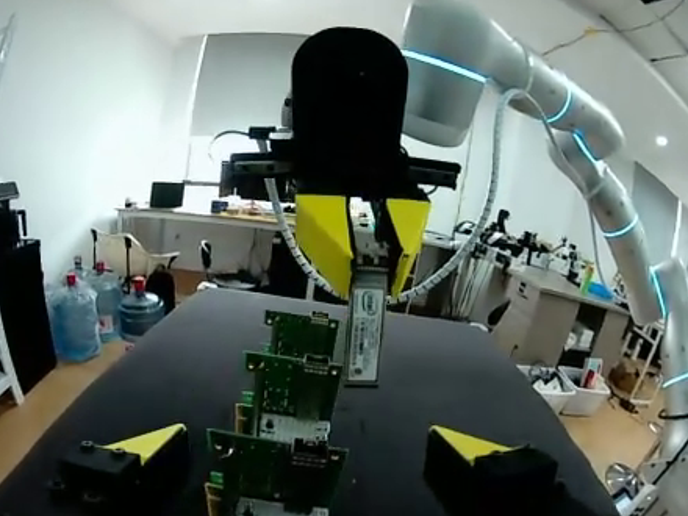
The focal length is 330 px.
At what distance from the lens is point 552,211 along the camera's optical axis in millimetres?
2809

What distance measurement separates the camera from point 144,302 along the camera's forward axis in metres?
1.406

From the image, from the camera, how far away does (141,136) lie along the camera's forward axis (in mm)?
2467

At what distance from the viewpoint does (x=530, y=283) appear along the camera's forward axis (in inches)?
71.02

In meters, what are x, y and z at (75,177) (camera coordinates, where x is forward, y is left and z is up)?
(1.729, 1.862, 0.677)

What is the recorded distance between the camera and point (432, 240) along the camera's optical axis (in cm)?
264.0

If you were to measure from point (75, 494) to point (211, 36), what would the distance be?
372.9 centimetres

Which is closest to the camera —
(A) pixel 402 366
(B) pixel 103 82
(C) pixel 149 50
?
(A) pixel 402 366

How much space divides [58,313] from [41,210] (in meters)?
0.775

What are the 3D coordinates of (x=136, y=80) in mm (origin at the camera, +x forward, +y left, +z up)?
(2160, 1709, 1656)

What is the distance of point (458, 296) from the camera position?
265.5 cm

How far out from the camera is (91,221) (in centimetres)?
198.3

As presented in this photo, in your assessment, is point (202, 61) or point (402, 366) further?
point (202, 61)

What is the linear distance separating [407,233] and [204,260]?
6.217 feet

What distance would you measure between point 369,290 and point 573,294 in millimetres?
2152

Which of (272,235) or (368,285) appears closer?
(368,285)

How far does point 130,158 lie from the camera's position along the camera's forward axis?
2368mm

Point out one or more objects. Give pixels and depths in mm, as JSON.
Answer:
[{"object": "module", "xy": [363, 329], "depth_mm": 151}]
